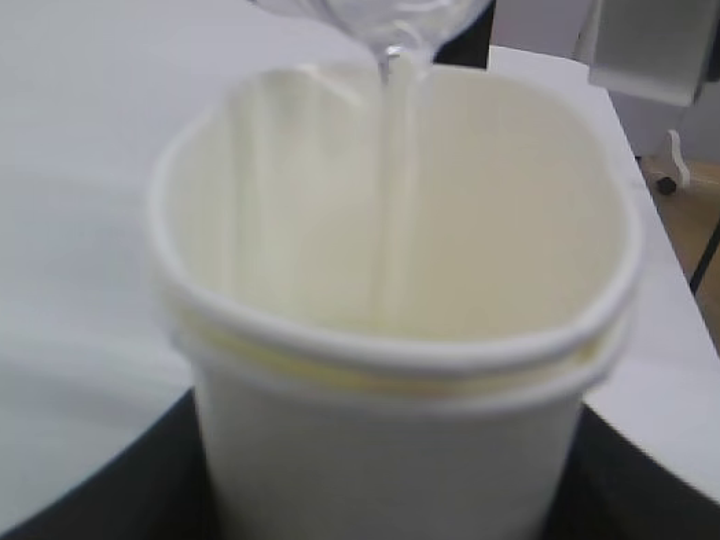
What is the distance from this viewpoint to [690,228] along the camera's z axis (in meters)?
1.434

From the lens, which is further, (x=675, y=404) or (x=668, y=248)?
(x=668, y=248)

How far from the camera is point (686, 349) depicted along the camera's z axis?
0.899 feet

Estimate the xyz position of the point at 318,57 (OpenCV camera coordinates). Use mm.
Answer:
(-29, -148, 463)

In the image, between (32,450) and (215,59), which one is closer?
(32,450)

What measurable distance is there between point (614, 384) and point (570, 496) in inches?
7.32

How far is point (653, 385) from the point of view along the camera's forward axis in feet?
0.838

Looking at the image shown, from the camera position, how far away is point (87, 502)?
0.072m

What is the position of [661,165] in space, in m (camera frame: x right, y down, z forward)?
(0.707, -0.245, 1.579)

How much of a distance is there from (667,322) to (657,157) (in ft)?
4.772

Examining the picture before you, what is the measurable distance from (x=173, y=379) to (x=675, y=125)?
5.164ft

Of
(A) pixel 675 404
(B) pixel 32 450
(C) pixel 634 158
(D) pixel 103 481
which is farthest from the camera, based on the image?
(C) pixel 634 158

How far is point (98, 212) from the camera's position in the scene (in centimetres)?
29.3

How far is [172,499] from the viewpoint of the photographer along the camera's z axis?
76 millimetres

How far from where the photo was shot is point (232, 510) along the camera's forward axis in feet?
0.289

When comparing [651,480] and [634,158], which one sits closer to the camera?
[651,480]

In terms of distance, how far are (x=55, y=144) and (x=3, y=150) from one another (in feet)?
0.074

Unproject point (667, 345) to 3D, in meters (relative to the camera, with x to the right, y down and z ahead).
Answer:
(0.124, 0.030, 0.274)

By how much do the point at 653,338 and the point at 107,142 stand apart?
0.269 metres

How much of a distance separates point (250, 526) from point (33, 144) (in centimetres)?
29.6

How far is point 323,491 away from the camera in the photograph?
7.5cm

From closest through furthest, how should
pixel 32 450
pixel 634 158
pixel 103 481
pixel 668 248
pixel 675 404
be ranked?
pixel 103 481
pixel 32 450
pixel 675 404
pixel 668 248
pixel 634 158

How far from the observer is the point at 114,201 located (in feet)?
0.988
